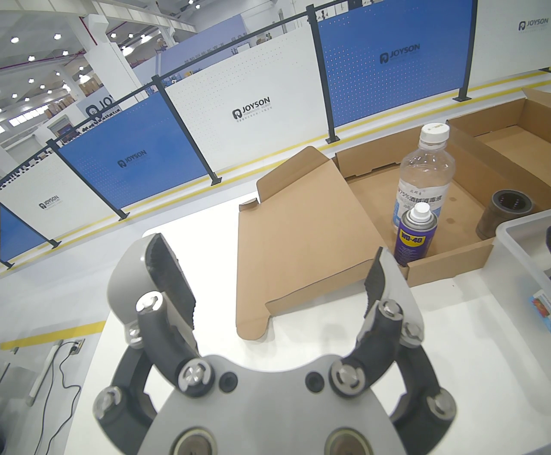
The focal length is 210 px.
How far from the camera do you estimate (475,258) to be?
0.26m

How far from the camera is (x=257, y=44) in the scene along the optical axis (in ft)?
6.12

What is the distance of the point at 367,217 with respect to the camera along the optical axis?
0.33 meters

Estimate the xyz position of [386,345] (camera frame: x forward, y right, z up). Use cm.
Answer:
(6.9, 4.0, -3.8)

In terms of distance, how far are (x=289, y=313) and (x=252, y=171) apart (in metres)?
2.23

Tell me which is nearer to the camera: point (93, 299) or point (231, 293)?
point (231, 293)

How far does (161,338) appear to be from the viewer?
0.237 feet

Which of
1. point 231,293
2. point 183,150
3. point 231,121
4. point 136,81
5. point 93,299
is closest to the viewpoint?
point 231,293

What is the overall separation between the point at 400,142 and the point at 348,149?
0.12 meters

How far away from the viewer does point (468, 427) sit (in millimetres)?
188

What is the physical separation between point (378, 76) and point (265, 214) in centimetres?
236.6

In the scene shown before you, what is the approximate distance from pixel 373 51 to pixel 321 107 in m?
0.64

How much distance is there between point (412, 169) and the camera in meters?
0.27

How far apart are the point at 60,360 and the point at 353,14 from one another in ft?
12.00

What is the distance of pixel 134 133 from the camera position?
84.25 inches

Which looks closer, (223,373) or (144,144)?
(223,373)

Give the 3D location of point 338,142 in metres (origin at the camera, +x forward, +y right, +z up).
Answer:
(2.234, 0.753, 1.016)

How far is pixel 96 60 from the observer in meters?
2.33

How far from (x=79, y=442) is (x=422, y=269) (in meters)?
0.61

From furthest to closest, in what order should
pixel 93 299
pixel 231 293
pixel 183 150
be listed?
pixel 183 150 > pixel 93 299 > pixel 231 293

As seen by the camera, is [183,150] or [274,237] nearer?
[274,237]

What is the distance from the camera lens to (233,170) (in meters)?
2.54

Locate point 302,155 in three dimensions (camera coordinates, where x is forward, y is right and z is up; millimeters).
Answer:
(479, 76, 187)
